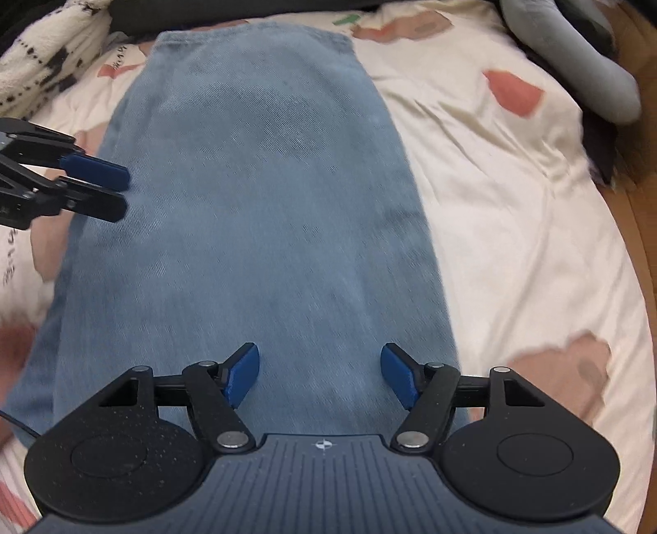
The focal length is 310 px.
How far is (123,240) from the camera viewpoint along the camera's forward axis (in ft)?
0.60

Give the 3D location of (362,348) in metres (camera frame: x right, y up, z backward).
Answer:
(0.017, -0.034, -0.148)

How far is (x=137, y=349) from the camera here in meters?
0.14

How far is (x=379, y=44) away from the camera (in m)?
0.31

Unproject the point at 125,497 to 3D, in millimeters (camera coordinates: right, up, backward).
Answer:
(-34, -36, -33)

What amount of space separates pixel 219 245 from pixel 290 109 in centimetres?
11.6

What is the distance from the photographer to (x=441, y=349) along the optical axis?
0.14m

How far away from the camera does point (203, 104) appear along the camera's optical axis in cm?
20.6

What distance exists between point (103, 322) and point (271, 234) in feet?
0.40

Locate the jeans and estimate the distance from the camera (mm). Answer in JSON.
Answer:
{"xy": [255, 229], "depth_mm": 188}

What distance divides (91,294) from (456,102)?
0.36m

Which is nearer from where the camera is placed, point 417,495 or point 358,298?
point 417,495

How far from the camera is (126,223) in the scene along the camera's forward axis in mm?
188

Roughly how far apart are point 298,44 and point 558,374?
356 mm

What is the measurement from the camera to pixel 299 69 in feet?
0.69

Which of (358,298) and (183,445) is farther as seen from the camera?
(358,298)

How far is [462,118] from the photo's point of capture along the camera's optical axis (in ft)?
0.85

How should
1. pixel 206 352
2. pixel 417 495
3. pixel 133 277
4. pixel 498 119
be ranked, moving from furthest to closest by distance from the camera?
pixel 498 119
pixel 133 277
pixel 206 352
pixel 417 495
